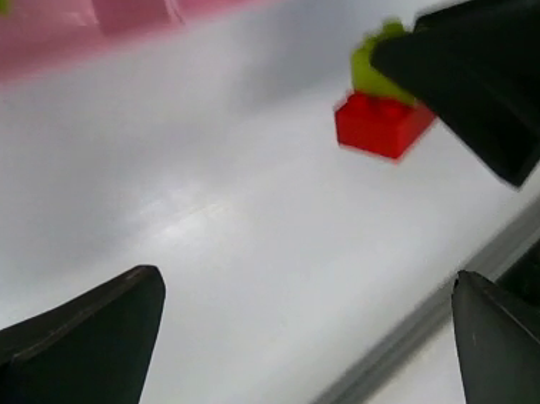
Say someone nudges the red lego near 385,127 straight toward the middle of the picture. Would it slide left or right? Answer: left
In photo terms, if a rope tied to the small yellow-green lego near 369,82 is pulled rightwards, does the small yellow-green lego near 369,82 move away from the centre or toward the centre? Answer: away from the centre
